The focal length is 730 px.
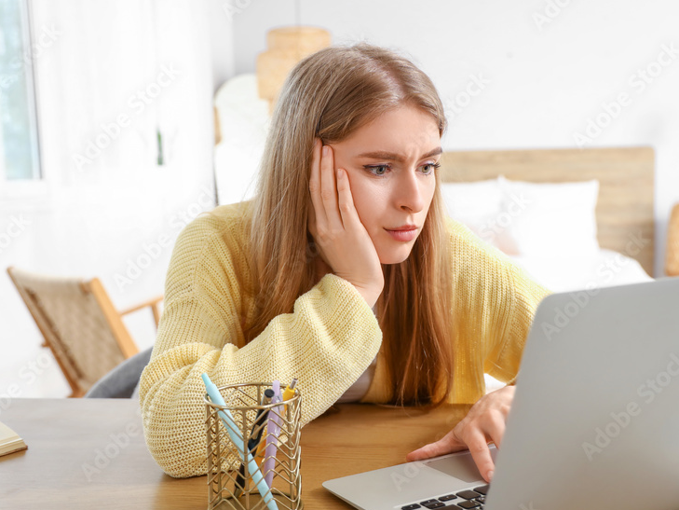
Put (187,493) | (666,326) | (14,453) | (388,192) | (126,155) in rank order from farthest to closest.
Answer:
(126,155) > (388,192) > (14,453) > (187,493) > (666,326)

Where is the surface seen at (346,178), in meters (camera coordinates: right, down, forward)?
(0.01, -0.11, 1.04)

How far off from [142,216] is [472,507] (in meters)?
2.75

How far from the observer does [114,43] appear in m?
3.02

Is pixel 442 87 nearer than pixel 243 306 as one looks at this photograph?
No

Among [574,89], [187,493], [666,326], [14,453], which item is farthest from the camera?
[574,89]

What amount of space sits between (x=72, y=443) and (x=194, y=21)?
319 cm

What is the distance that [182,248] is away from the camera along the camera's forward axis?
1.12 m

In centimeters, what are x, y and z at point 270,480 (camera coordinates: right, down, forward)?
(-6, 21, 67)

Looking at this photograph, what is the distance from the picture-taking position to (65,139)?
267cm

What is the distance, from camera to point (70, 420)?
3.18ft

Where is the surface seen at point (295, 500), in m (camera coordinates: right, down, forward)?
(-0.04, 0.22, 0.65)

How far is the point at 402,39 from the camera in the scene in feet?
12.7

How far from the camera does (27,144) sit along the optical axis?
8.42 feet

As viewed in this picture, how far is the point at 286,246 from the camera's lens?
1.09 metres

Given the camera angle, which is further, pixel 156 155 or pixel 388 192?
pixel 156 155

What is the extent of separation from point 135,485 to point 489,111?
343 centimetres

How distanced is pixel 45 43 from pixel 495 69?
88.3 inches

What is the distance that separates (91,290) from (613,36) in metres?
3.03

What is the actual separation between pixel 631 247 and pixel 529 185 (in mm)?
661

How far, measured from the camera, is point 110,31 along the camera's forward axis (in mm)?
2997

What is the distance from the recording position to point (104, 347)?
6.38 ft

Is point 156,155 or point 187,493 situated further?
point 156,155
